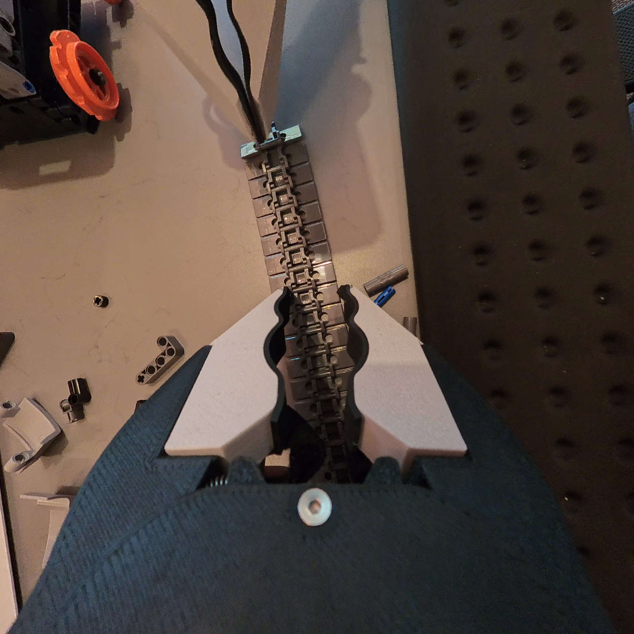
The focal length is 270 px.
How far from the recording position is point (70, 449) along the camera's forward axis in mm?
173

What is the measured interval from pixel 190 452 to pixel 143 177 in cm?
18.9

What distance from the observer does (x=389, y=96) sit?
0.158 meters

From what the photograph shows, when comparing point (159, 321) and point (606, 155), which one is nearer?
point (606, 155)

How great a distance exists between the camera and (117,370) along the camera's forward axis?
0.172 metres

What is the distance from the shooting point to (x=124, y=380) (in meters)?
0.171

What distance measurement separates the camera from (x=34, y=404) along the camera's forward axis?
17.5 cm

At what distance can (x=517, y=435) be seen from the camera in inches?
4.66

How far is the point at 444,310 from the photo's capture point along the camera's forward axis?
0.428ft

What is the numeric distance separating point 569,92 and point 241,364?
18.7 centimetres

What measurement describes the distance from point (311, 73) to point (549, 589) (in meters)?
0.231

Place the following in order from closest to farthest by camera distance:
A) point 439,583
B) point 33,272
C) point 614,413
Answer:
point 439,583 → point 614,413 → point 33,272

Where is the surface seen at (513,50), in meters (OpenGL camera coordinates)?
(0.093, 0.127, -0.130)

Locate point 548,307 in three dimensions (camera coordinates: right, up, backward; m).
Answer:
(0.103, 0.004, -0.120)

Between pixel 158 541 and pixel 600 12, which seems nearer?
pixel 158 541

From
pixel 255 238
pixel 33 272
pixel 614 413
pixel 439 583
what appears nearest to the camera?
pixel 439 583

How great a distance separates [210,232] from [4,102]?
131 millimetres

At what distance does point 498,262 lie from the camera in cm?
12.5

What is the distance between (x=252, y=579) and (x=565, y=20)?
0.237 m

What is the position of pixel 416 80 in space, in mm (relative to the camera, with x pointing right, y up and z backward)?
(51, 122, -140)

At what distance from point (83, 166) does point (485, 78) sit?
0.246m

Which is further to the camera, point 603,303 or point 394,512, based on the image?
point 603,303

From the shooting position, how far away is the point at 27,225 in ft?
0.619
